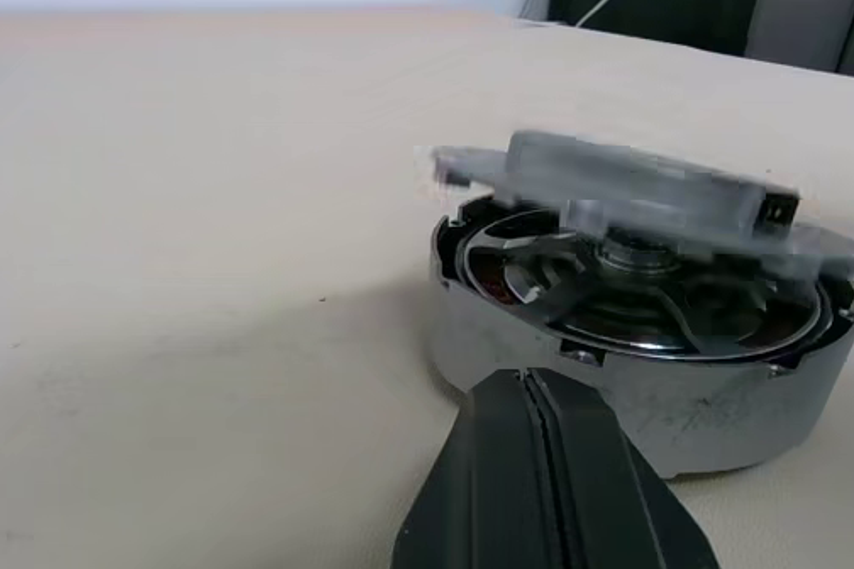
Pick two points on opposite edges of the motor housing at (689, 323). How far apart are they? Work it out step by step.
Physical span ≈ 8.9 cm
Opposite edges: (432, 253), (843, 365)
Span in pixels = √((843 - 432)² + (365 - 253)²) = 426 px
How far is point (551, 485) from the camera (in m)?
0.067
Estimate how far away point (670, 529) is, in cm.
6.5
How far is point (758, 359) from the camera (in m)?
0.122
